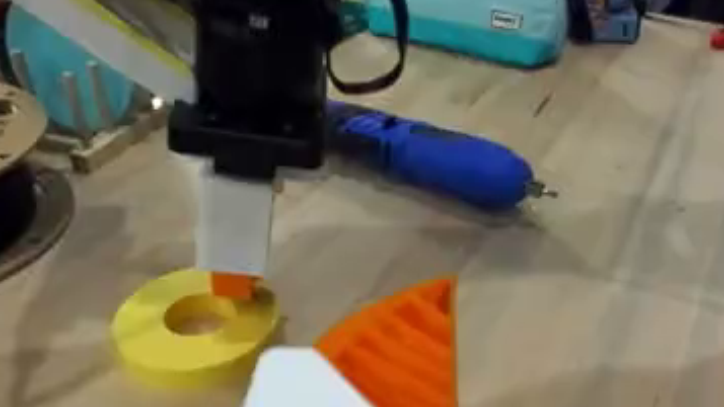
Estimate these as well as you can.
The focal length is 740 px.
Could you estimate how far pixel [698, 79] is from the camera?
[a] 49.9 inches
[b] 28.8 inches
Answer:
[b] 28.8 inches
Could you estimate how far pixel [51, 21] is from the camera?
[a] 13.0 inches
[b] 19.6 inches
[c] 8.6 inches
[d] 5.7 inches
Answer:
[a] 13.0 inches
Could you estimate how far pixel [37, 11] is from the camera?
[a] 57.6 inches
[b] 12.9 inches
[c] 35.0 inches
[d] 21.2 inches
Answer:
[b] 12.9 inches
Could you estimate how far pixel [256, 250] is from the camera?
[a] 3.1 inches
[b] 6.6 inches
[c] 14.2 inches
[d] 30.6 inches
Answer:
[c] 14.2 inches
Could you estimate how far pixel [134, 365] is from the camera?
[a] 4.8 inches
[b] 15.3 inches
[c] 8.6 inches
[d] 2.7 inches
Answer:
[b] 15.3 inches
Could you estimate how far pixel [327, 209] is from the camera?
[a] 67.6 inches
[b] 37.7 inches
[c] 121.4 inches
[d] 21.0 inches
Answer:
[d] 21.0 inches
